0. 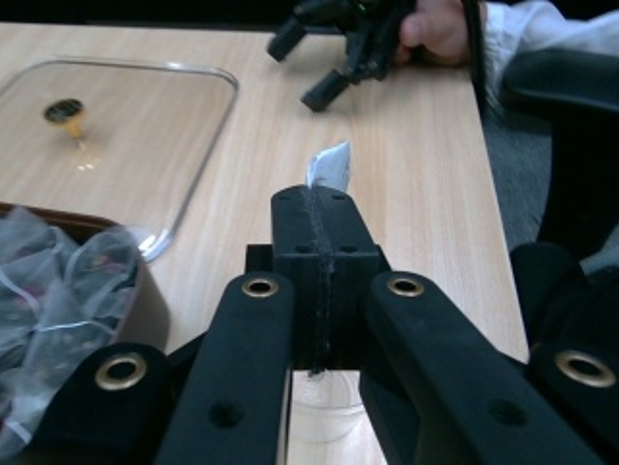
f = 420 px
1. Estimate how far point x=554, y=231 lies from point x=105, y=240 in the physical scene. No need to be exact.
That's roughly 0.45 metres.
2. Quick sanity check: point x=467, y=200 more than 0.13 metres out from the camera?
Yes
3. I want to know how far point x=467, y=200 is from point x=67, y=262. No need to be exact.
approx 0.27 metres
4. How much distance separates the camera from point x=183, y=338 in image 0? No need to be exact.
0.25 metres.
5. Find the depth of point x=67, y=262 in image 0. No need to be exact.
Maybe 0.21 metres.
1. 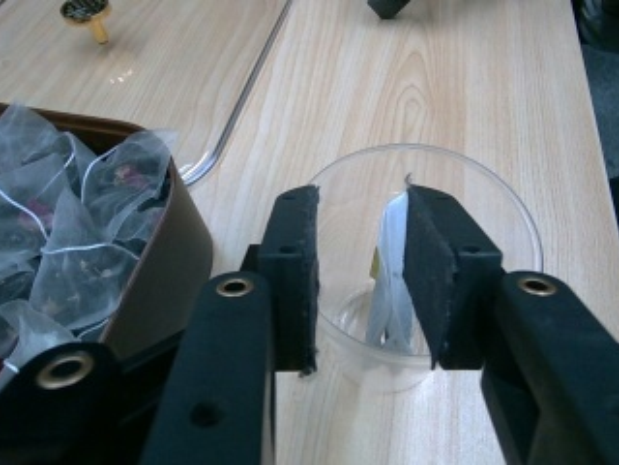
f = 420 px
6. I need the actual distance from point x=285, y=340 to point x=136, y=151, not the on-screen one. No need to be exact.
Approximately 0.13 metres.
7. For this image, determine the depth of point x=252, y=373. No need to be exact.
I'd estimate 0.06 metres.
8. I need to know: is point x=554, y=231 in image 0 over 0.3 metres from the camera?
Yes
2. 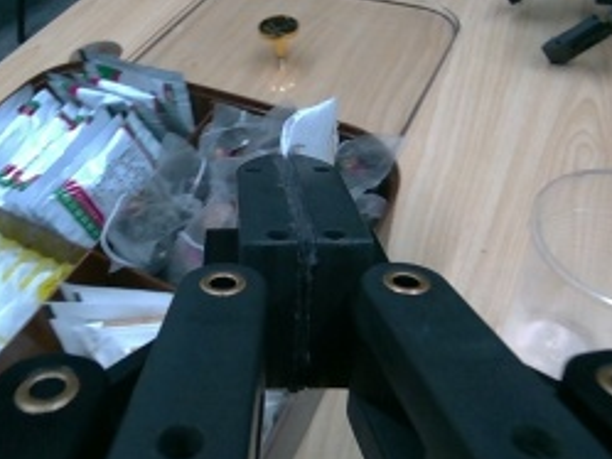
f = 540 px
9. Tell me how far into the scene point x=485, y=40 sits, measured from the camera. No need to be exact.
Close to 0.46 metres.
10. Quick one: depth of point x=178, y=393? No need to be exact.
It's about 0.06 metres away.
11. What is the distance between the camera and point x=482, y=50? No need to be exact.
The depth is 0.45 metres.
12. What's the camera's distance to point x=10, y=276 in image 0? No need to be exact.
0.19 metres, roughly.
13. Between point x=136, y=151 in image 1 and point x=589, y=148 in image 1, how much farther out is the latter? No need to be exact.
It's 0.06 metres deeper.
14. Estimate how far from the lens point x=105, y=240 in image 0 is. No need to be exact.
Roughly 0.22 metres from the viewpoint.
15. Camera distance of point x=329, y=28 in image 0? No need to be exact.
About 0.48 metres from the camera.
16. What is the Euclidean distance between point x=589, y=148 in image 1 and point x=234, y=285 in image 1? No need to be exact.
Estimated: 0.26 metres.
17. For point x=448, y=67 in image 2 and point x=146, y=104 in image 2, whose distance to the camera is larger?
Point x=448, y=67 in image 2 is the more distant one.
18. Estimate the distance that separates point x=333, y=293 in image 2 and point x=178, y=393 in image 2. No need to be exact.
Looks like 0.04 metres.
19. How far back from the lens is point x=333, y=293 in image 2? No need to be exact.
The depth is 0.09 metres.
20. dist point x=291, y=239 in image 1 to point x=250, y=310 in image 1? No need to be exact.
0.02 metres or so.
